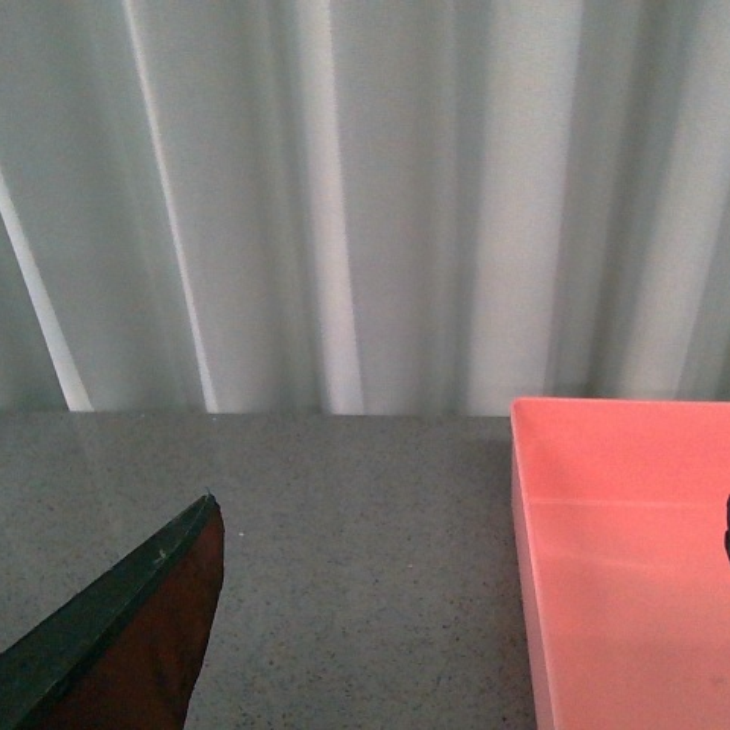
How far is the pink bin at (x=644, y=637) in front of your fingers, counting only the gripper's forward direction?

about 19.4 cm

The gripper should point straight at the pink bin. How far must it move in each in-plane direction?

right by 15.2 cm and down by 29.9 cm

